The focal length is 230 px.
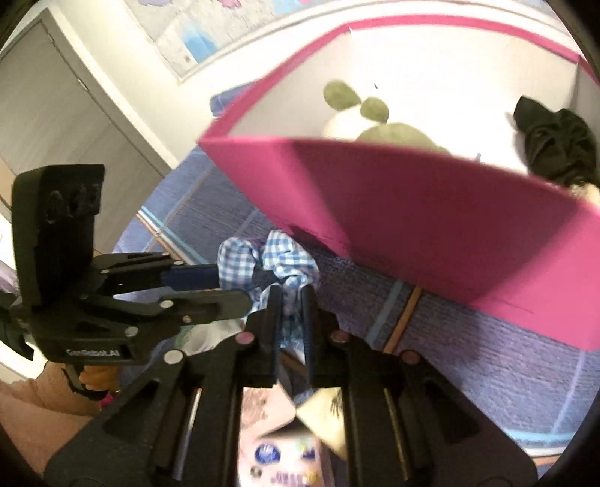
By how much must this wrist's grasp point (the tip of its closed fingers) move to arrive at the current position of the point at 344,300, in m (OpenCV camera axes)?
(0.033, 0.006, 0.016)

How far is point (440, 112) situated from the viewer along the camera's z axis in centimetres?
18.3

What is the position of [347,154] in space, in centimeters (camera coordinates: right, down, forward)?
(1.6, -2.3, 6.3)

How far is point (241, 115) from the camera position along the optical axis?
0.135m

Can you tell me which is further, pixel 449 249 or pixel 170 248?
pixel 170 248

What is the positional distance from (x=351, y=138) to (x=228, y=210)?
16.1cm

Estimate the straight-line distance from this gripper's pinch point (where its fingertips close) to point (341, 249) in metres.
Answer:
0.044

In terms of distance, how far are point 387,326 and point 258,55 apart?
444 mm

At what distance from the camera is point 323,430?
0.084 metres

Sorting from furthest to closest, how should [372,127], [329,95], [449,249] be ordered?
[329,95] → [372,127] → [449,249]

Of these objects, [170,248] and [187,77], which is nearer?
[170,248]

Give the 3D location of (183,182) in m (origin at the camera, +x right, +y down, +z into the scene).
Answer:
(-0.188, -0.090, 0.364)

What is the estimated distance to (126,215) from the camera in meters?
1.120

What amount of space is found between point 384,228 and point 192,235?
9.11 inches

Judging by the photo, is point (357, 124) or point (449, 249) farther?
point (357, 124)

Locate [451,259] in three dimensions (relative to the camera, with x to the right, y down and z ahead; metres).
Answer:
(0.064, 0.010, 0.076)

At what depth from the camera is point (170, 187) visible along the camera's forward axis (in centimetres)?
38.4

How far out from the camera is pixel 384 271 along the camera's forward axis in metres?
0.137

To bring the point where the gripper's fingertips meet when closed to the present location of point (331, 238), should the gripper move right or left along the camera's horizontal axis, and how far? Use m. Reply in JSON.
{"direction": "right", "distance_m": 0.023}

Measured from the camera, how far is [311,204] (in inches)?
4.29

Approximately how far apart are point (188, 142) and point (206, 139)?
3.095 ft

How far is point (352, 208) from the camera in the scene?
0.294 feet

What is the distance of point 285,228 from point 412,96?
0.725 feet

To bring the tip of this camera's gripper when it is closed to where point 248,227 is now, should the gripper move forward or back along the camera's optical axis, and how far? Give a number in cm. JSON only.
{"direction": "forward", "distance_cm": 9.6}

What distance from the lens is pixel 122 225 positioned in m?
1.115

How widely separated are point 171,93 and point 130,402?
2.721 feet

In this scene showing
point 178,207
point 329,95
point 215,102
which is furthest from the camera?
point 215,102
